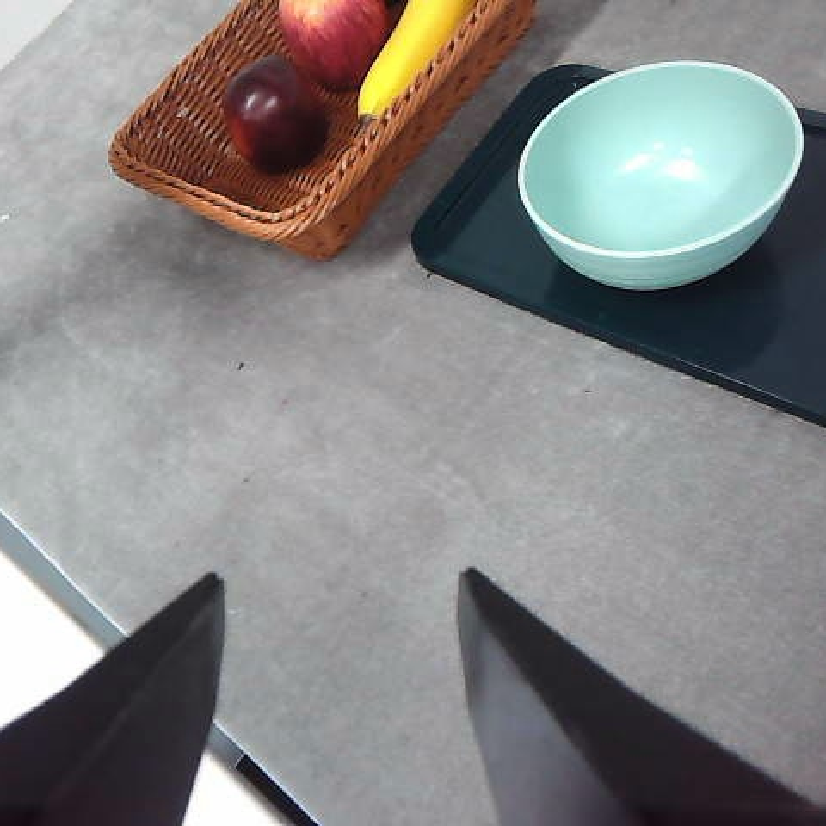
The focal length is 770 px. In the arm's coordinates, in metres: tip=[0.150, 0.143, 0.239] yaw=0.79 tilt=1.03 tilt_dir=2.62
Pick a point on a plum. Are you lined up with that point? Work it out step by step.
Plum: pixel (274, 107)
Where the gripper would land if it went straight down: (562, 802)
Error right in the image ≈ -0.104 m
Error up in the image ≈ 0.381 m
Image right, in the arm's axes = (cos(yaw), sin(yaw)) = (cos(0.79), sin(0.79)) = (0.704, 0.710)
Image up, in the arm's axes = (-sin(yaw), cos(yaw)) = (-0.710, 0.704)
Move = error right × image right + error up × image up = -0.104 × (0.704, 0.710) + 0.381 × (-0.710, 0.704) = (-0.344, 0.194) m
New position = tip + move = (0.150, 0.143) + (-0.344, 0.194) = (-0.194, 0.337) m
Length of the move = √((-0.344)² + 0.194²) = 0.395 m
Lined up (within 0.02 m)? 0.395 ≥ 0.02, so no
